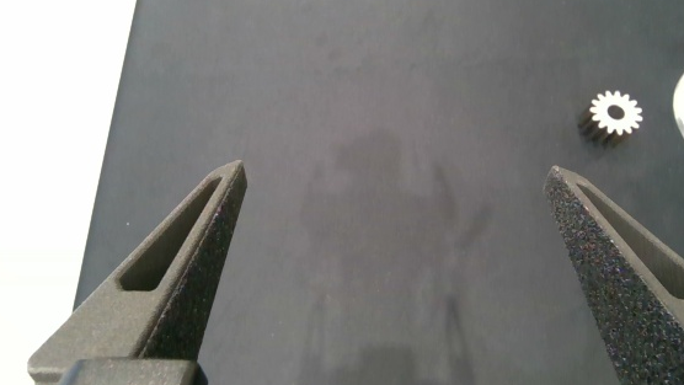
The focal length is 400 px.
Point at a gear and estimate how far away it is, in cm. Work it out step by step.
Pixel: (610, 121)
Edges: (596, 140), (628, 96)
Span in pixels = √((628 - 596)² + (140 - 96)²) = 54 px
Physical span ≈ 4.5 cm
Depth = focal length · physical span / span in pixels = 400 · 4.5 / 54 = 33.3 cm
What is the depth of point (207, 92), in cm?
39.9
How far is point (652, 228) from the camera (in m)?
0.330
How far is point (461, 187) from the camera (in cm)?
35.2
